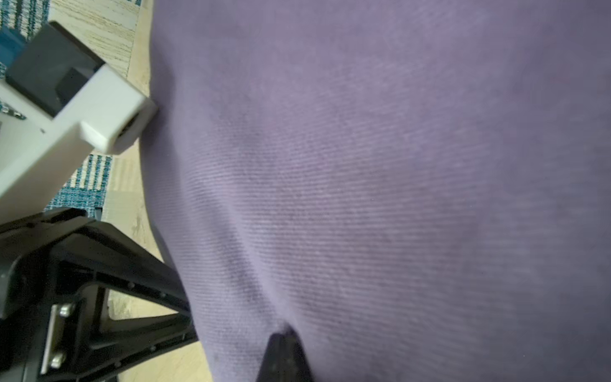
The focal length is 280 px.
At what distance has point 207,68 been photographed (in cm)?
10.6

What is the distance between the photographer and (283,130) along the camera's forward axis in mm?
84

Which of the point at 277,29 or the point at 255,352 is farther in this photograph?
the point at 255,352

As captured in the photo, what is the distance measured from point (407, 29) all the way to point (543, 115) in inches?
1.22

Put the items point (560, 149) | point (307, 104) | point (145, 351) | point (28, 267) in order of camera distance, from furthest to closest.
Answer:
point (145, 351) > point (28, 267) > point (307, 104) > point (560, 149)

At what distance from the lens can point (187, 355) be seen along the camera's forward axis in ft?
0.582

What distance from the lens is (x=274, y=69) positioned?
8.5 centimetres

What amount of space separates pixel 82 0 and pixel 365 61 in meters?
0.540

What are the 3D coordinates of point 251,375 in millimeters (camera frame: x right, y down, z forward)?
(-21, 66, 106)

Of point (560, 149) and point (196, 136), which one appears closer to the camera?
point (560, 149)

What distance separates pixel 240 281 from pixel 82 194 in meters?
0.576

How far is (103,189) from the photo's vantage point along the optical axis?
1.735ft

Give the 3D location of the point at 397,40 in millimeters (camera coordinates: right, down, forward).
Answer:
(21, -32, 66)

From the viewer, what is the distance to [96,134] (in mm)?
115

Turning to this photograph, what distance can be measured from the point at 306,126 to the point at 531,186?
2.00 inches

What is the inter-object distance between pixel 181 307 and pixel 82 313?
4.3cm

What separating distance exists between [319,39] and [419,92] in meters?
0.030

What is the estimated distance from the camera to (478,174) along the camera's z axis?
6.0 centimetres

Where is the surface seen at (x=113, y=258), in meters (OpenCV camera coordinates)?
(-0.092, 0.030, 0.127)

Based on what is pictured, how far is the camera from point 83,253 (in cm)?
11.8

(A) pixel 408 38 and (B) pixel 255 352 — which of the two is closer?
(A) pixel 408 38

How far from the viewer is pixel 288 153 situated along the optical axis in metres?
0.083

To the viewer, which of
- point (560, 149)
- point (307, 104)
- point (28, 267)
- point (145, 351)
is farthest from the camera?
point (145, 351)
